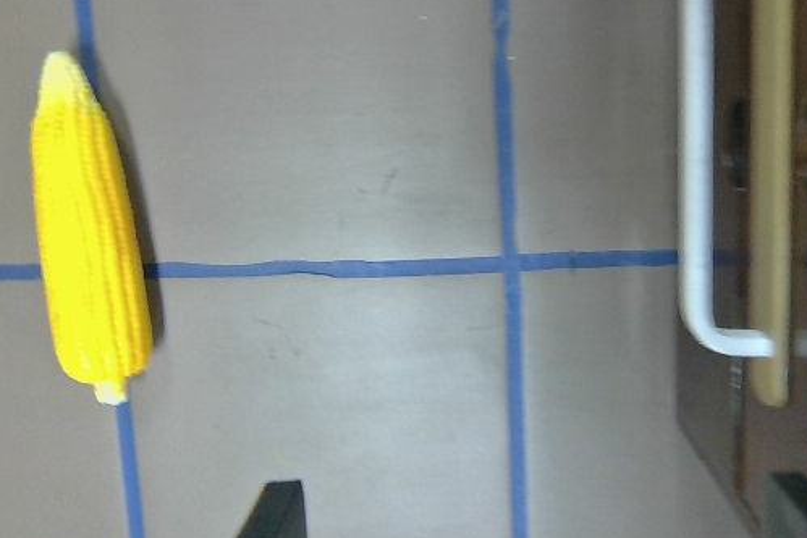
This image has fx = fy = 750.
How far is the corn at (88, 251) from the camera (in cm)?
42.7
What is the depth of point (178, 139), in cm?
44.4
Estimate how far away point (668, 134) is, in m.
0.440
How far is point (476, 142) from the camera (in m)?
0.443
